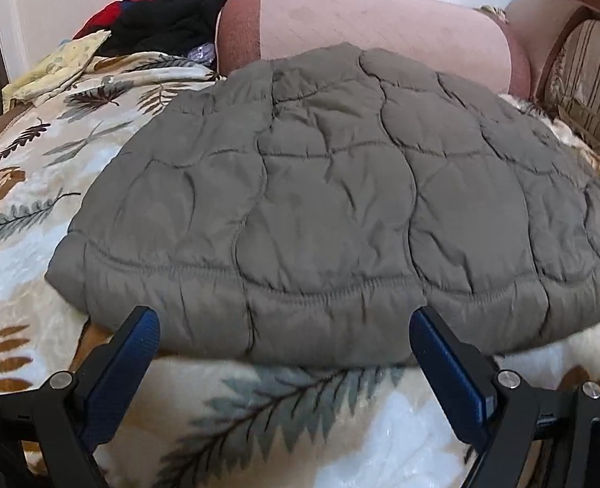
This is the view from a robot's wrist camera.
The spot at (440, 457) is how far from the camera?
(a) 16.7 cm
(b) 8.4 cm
a

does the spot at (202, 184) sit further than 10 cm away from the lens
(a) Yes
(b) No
a

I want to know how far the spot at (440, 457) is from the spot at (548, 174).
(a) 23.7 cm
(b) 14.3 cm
a

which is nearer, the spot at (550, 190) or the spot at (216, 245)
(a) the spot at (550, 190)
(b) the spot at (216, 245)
b

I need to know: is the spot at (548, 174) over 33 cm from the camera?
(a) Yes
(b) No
b

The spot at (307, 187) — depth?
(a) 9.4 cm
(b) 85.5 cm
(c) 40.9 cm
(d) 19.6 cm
d

